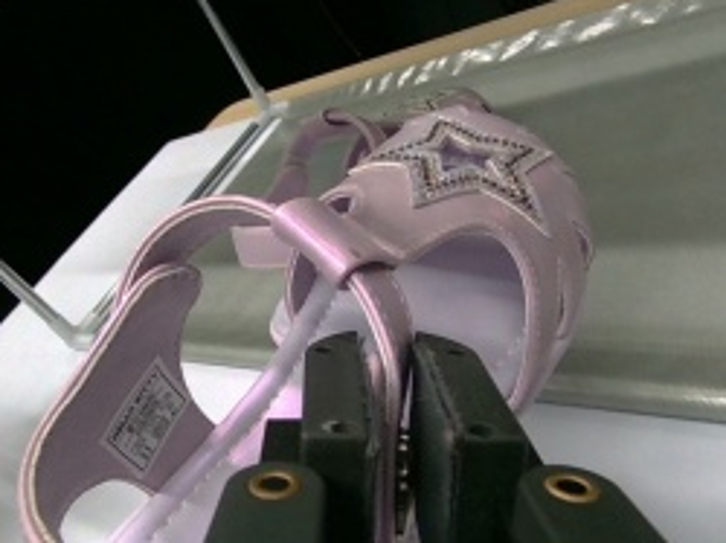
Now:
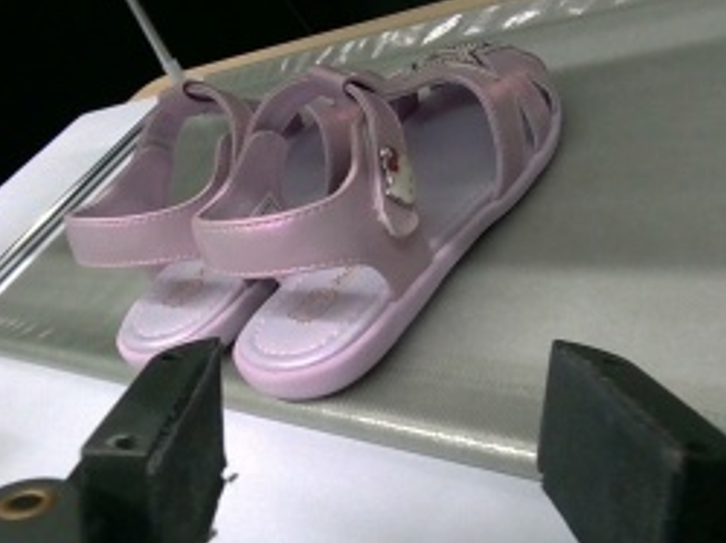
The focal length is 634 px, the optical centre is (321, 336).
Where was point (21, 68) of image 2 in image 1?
[97, 101]
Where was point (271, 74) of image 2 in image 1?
[358, 95]
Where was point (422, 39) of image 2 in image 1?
[502, 56]
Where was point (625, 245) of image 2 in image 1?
[717, 227]
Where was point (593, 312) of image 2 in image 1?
[695, 283]
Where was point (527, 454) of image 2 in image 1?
[651, 396]
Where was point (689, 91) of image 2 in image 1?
out of view
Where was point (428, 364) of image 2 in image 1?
hidden
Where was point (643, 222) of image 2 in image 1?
out of view
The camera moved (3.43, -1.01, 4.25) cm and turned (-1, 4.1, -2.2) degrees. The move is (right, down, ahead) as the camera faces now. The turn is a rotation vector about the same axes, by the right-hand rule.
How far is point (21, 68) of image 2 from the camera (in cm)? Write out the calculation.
Same point in image 1: (97, 101)
Lens distortion: small
Without the rotation = (97, 101) rotated by (1, -4.1, 2.2) degrees = (53, 72)
Disparity in x = 53 - 21 = 32 px
Pixels from centre = 53 - 321 = -268 px
Depth = (focal length · move right - pixels from centre · move ahead) / disparity = (634 · 3.43 - (-268) · 4.25) / 32 = (2174.62 - (-1139)) / 32 = 3313.62 / 32 = 103.6 cm
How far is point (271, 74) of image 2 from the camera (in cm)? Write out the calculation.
Same point in image 1: (358, 95)
Lens distortion: small
Without the rotation = (358, 95) rotated by (1, -4.1, 2.2) degrees = (322, 84)
Disparity in x = 322 - 271 = 51 px
Pixels from centre = 322 - 321 = 1 px
Depth = (focal length · move right - pixels from centre · move ahead) / disparity = (634 · 3.43 - 1 · 4.25) / 51 = (2174.62 - 4.25) / 51 = 2170.37 / 51 = 42.6 cm
